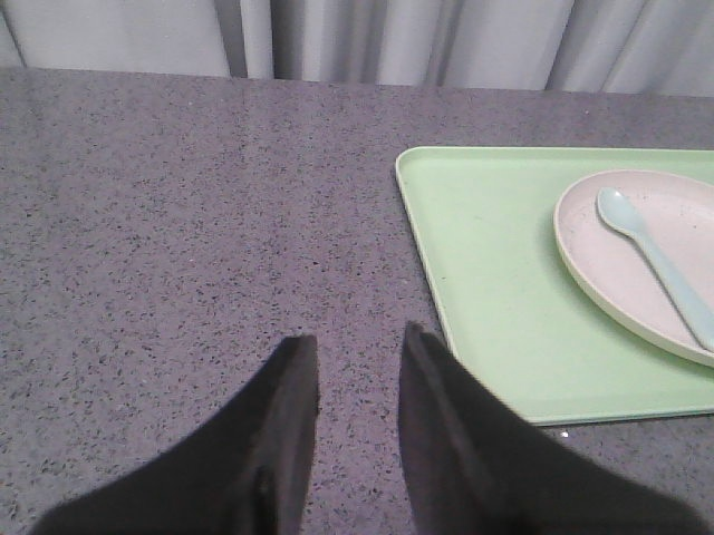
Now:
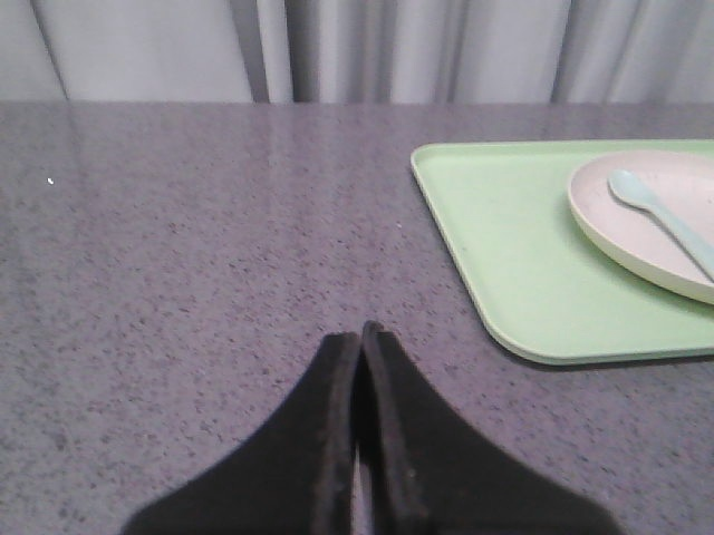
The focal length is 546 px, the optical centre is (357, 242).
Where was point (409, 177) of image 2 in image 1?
[393, 183]
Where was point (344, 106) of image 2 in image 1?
[328, 86]
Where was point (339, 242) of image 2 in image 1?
[314, 264]
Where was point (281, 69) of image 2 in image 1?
[261, 43]
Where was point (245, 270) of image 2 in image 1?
[214, 297]
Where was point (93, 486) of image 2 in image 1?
out of view
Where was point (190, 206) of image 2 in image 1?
[157, 213]
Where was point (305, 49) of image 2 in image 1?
[287, 21]
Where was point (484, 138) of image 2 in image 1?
[473, 135]
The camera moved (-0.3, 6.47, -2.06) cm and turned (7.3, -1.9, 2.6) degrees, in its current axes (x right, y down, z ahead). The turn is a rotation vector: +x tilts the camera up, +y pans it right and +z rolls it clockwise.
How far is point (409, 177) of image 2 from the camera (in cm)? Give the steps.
Match in image 1: (393, 183)
Lens distortion: small
Corrected for the turn = (393, 183) rotated by (-7.3, 1.9, -2.6) degrees = (410, 251)
Shift in y = 251 - 177 = 74 px
Pixels from centre = 251 - 242 = 9 px
Depth = (focal length · move down - pixels from centre · move ahead) / shift = (546 · 6.47 - 9 · (-2.06)) / 74 = (3532.62 - (-18.54)) / 74 = 3551.16 / 74 = 48.0 cm
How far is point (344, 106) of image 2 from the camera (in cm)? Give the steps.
Match in image 1: (328, 86)
Lens distortion: small
Corrected for the turn = (328, 86) rotated by (-7.3, 1.9, -2.6) degrees = (341, 160)
Shift in y = 160 - 106 = 54 px
Pixels from centre = 160 - 242 = -82 px
Depth = (focal length · move down - pixels from centre · move ahead) / shift = (546 · 6.47 - (-82) · (-2.06)) / 54 = (3532.62 - 168.92) / 54 = 3363.7 / 54 = 62.3 cm
